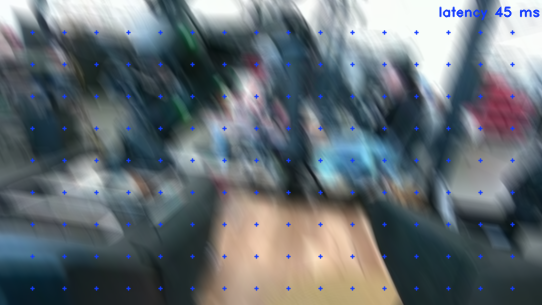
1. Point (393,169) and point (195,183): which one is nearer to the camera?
Point (195,183)
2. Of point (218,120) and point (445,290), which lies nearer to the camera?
Point (445,290)
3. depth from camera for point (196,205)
~0.09m
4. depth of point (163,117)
~0.34m
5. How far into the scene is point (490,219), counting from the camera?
~0.69m
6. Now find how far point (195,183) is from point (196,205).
~0.30m
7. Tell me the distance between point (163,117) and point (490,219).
~0.80m
